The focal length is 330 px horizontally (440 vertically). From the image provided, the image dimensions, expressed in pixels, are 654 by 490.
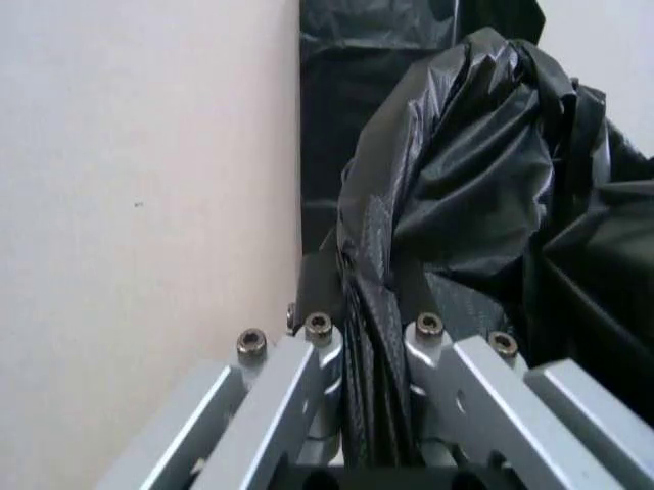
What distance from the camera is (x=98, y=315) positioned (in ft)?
1.124

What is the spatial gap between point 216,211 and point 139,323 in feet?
0.410

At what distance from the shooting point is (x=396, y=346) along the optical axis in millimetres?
92

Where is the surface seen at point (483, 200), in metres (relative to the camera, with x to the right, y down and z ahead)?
(0.069, -0.016, 0.145)

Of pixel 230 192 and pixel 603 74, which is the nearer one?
pixel 230 192

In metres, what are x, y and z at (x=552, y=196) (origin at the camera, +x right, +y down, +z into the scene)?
(0.104, -0.018, 0.151)

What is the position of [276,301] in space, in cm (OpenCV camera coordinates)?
(-6.1, 5.0, 40.8)

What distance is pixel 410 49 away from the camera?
32.0cm

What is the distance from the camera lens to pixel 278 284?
0.402 meters

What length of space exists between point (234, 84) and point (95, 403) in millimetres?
306

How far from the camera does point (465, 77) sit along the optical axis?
0.139 metres

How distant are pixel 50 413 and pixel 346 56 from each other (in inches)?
16.53

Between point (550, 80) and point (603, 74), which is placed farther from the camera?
point (603, 74)

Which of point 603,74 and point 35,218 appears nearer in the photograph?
point 35,218

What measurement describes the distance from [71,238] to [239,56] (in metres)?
0.211

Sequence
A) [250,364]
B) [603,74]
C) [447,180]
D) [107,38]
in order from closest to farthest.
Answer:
[250,364] < [447,180] < [107,38] < [603,74]

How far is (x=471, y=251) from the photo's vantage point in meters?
0.142

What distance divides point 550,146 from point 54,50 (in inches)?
14.53

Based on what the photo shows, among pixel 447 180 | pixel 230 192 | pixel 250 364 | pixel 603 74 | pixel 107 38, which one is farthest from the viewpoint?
pixel 603 74

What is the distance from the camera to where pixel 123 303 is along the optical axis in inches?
13.68

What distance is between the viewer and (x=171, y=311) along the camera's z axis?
14.45 inches

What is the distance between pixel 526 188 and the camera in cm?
14.7

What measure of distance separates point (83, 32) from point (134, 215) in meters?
0.126
